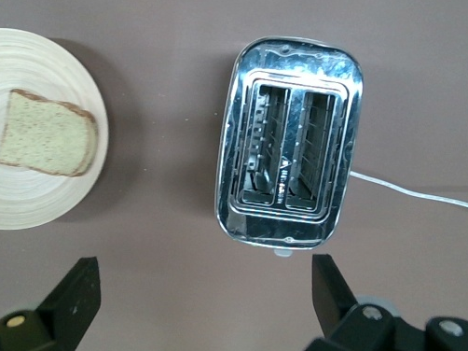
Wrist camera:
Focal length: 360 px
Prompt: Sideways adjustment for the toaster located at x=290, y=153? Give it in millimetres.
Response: right: 84 mm

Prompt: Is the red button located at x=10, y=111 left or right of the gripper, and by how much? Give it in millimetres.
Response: I'd need a view that shows the red button, and this one doesn't.

